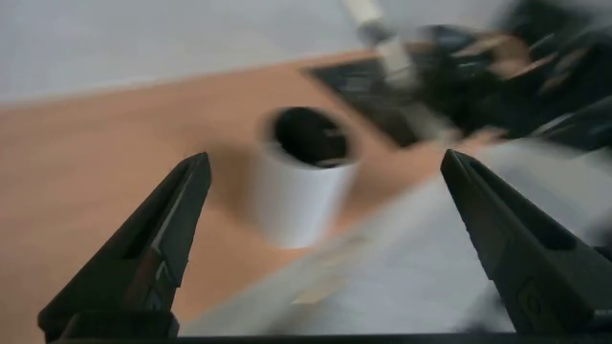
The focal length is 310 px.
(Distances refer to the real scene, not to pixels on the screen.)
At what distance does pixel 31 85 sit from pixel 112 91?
0.481ft

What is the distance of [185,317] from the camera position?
1.371 feet

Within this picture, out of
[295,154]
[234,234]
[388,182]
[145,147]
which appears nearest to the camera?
[295,154]

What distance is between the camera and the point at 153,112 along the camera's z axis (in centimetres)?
67.6

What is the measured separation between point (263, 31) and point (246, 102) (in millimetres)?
272

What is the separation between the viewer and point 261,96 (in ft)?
2.72

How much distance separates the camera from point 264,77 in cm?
90.2

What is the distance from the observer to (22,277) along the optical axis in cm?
40.0

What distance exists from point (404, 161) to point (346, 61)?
504mm

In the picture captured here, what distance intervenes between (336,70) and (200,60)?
0.45 metres

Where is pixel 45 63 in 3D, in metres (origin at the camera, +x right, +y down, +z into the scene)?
(-0.528, -0.233, 0.627)

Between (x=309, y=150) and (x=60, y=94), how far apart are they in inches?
22.83

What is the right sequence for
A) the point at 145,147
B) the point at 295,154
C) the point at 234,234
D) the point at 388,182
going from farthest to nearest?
the point at 388,182
the point at 145,147
the point at 234,234
the point at 295,154

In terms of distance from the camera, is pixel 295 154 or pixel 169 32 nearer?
pixel 295 154

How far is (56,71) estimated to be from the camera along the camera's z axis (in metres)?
0.65

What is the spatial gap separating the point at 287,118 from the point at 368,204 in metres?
0.29

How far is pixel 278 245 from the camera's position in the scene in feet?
1.69

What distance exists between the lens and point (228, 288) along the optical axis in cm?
46.1

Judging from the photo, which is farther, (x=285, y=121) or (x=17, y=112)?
(x=17, y=112)

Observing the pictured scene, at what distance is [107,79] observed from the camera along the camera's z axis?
2.383 ft

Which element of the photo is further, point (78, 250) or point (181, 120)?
point (181, 120)

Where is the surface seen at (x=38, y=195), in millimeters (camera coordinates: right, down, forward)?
(-414, 27, 480)

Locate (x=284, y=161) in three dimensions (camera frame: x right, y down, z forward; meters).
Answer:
(-0.025, -0.019, 0.388)
